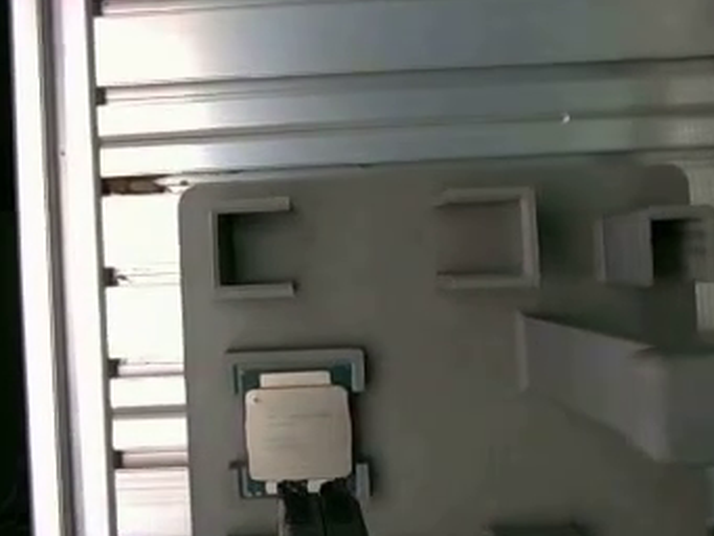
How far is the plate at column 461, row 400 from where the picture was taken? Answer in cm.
36.3 cm
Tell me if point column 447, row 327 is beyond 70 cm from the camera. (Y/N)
N
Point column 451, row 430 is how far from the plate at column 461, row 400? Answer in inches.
0.5 in
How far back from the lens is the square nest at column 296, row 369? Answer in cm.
34.6 cm
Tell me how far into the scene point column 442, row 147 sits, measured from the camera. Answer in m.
0.367 m
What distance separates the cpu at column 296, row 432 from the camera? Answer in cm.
34.3 cm
